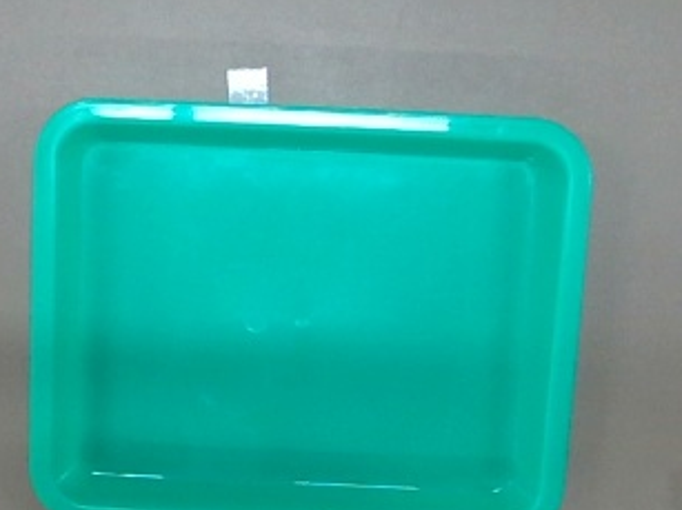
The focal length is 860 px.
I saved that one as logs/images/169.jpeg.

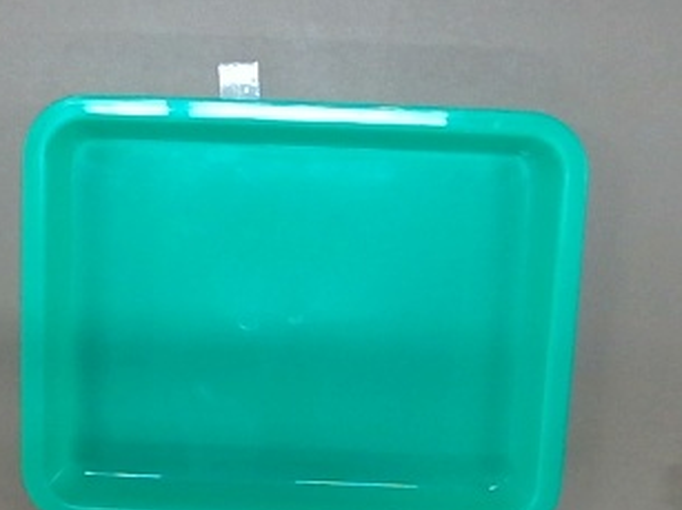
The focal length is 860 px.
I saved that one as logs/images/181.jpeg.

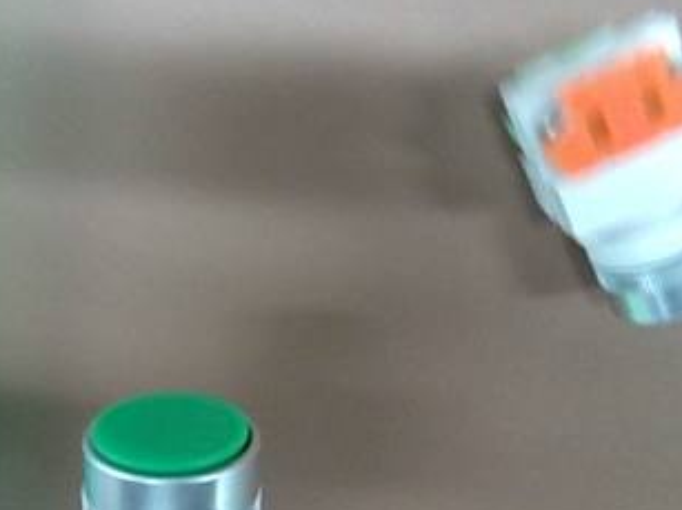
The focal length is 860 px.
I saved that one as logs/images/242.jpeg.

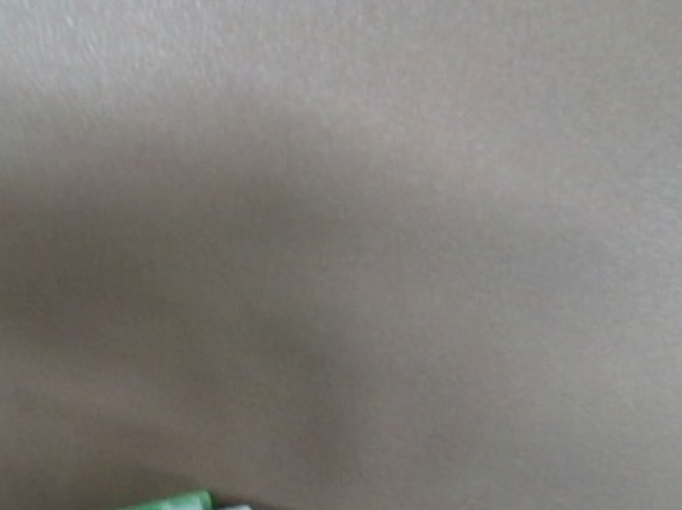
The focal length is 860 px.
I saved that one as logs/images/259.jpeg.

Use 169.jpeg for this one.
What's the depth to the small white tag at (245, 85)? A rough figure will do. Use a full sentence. The small white tag at (245, 85) appears at a camera distance of 53 cm.
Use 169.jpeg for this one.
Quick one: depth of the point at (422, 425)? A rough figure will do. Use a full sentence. Relative to the camera, the point at (422, 425) sits at a depth of 56 cm.
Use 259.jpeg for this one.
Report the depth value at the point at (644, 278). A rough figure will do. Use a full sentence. As far as I can tell, the point at (644, 278) is 17 cm from the camera.
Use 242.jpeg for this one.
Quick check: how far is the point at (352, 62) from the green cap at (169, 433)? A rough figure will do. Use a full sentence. The estimated distance from the green cap at (169, 433) to the point at (352, 62) is 11 cm.
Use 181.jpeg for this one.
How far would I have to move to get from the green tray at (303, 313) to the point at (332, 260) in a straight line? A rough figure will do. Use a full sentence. From the green tray at (303, 313) to the point at (332, 260) it is 4 cm.
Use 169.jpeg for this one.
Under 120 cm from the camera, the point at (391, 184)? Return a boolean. True
